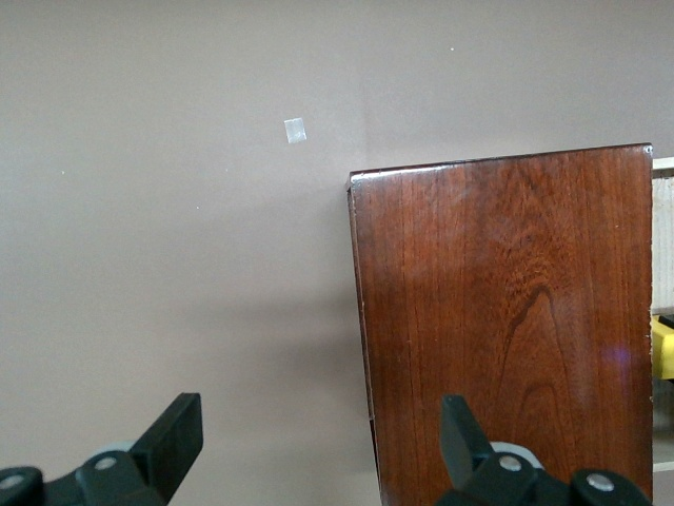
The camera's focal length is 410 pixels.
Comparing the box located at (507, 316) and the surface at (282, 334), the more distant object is the surface at (282, 334).
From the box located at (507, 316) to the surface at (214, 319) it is 38.4 centimetres.
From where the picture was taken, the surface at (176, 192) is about 54.1 centimetres away.
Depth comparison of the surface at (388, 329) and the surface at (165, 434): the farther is the surface at (388, 329).
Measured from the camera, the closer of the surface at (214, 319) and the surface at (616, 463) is the surface at (616, 463).
